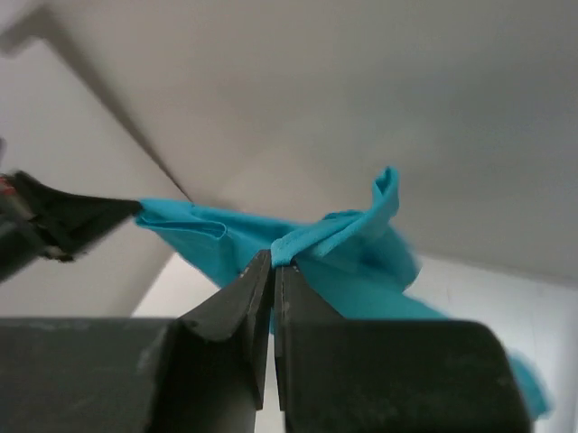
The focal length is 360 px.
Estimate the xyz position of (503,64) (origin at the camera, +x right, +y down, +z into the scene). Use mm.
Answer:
(212, -156, 346)

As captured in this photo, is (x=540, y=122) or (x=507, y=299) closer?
(x=540, y=122)

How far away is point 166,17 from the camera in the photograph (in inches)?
18.91

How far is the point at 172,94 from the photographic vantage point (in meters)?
0.597

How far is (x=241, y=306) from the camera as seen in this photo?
0.088 m

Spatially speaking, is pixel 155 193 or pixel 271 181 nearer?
pixel 271 181

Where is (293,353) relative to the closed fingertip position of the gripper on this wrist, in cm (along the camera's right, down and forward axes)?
(0.7, -0.4, -11.5)

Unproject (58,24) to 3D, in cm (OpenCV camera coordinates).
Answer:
(-38.8, -33.1, 58.7)

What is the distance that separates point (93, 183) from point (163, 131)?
186 millimetres

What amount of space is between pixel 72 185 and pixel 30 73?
0.671 feet

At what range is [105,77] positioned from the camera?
64.4cm

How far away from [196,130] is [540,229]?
1.874 feet

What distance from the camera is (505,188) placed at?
0.454m

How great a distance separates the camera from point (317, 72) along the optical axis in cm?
44.3

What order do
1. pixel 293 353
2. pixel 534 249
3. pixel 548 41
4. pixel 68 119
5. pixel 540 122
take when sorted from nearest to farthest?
pixel 293 353, pixel 548 41, pixel 540 122, pixel 534 249, pixel 68 119

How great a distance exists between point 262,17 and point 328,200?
0.318 metres

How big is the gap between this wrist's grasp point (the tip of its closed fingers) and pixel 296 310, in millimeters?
66

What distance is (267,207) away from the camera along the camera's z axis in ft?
2.463

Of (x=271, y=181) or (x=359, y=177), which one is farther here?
(x=271, y=181)

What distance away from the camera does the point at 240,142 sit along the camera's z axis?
2.031 ft

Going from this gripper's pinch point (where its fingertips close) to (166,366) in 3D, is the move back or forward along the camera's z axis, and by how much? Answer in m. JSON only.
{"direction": "back", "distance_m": 0.114}

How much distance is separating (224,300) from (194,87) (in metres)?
0.542

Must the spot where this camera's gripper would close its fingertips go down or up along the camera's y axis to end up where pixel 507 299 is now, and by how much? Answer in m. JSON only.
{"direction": "down", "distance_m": 0.112}

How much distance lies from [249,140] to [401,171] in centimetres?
25.6

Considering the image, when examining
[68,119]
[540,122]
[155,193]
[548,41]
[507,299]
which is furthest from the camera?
[155,193]

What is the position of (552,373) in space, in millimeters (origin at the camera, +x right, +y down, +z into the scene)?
(377, 217, 501)

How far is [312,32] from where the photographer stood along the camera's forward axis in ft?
1.329
